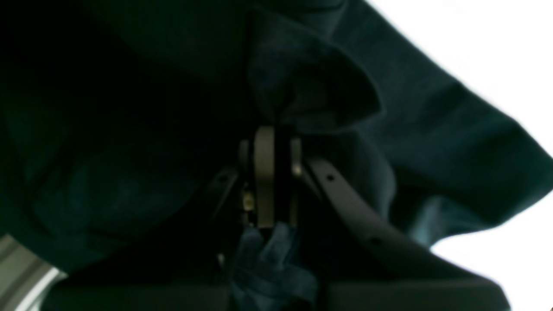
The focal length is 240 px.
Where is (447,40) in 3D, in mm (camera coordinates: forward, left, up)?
(118, -85, 58)

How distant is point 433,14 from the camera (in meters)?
0.11

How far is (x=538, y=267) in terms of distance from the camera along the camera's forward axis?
0.18 metres

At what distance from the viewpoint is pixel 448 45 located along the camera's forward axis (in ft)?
0.39

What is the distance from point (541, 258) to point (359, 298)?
25.0 centimetres

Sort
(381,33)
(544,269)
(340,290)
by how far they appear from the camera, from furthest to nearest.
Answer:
(544,269) → (381,33) → (340,290)

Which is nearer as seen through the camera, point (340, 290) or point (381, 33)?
point (340, 290)

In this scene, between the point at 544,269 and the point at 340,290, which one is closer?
the point at 340,290

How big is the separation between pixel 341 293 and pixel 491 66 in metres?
0.15

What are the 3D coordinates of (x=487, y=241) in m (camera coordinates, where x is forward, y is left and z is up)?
(0.170, -0.153, -0.062)

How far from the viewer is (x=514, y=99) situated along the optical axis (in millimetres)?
129

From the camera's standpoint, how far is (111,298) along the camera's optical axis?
34 mm

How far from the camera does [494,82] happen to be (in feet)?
0.41

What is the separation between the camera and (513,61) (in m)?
0.12

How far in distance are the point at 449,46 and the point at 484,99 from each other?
34 millimetres

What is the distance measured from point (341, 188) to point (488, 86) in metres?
0.11

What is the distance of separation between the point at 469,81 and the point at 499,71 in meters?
0.02

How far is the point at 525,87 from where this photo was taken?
0.13 m

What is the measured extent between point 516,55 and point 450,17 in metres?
0.04

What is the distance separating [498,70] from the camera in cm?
12.4

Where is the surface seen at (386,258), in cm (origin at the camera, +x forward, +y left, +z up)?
(4.9, -2.3, -2.1)

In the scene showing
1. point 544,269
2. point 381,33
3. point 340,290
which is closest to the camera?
point 340,290
